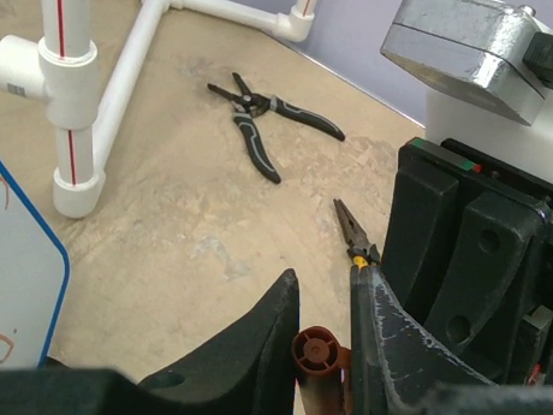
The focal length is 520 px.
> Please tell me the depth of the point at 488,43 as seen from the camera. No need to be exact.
13 cm
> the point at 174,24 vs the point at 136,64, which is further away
the point at 174,24
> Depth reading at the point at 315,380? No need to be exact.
13 cm
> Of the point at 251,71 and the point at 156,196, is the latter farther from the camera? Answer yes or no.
no
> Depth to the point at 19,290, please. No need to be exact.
37 cm
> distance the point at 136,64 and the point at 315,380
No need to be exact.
54 cm
